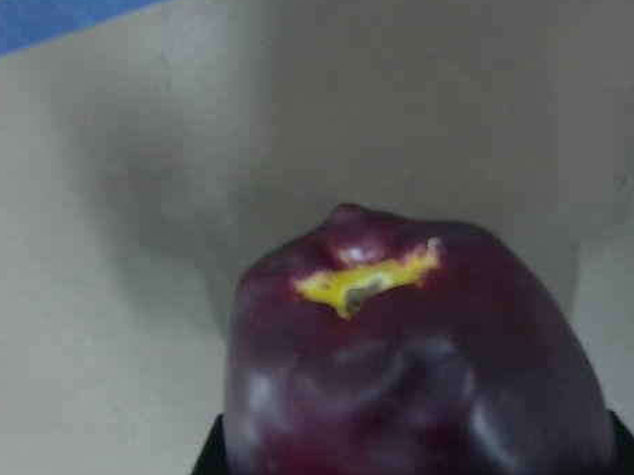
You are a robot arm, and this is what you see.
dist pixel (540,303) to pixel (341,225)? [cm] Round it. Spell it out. five centimetres
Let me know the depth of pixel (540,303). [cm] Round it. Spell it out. fourteen centimetres
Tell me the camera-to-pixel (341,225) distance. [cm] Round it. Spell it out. fourteen centimetres
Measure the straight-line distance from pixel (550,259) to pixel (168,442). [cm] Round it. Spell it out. twelve centimetres
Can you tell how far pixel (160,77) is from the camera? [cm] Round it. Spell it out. thirteen centimetres
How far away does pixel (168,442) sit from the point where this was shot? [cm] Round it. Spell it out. nineteen centimetres
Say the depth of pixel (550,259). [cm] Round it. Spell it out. fifteen centimetres
